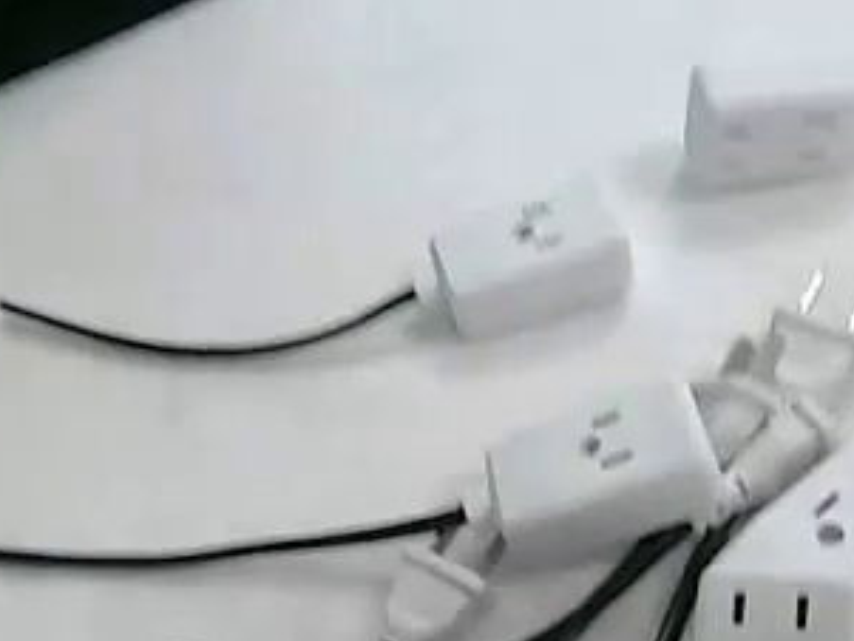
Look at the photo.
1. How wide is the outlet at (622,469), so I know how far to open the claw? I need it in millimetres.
roughly 33 millimetres
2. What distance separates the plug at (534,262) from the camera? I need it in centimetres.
Depth: 30.7 centimetres.
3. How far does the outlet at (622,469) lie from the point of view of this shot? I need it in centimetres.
Close to 27.8 centimetres.
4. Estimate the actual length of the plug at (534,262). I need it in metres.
Roughly 0.051 metres at its longest.
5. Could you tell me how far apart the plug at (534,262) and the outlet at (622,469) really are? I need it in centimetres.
They're about 6.0 centimetres apart.
